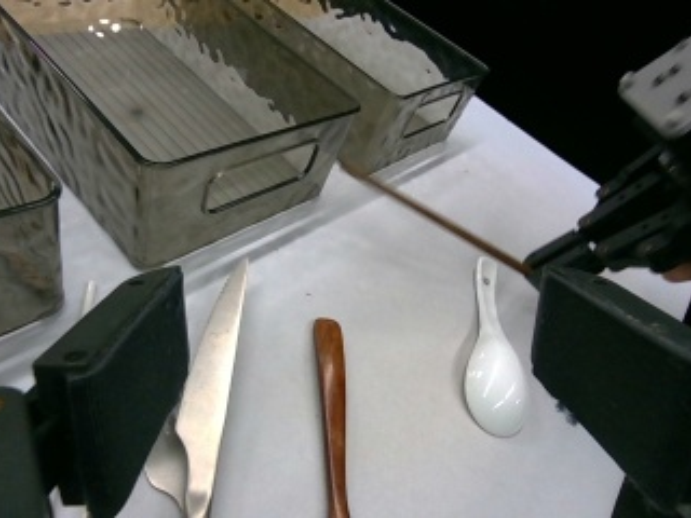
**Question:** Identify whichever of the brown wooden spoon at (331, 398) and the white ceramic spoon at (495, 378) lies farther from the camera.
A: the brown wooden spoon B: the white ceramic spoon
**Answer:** B

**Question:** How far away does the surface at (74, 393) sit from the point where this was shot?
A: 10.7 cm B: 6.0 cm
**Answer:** B

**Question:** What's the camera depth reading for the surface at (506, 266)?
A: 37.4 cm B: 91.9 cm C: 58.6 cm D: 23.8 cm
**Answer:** A

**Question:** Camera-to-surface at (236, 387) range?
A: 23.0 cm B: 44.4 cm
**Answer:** A

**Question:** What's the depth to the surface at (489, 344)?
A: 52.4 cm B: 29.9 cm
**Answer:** B

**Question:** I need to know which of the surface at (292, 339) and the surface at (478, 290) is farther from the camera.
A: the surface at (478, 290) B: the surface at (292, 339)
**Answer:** A

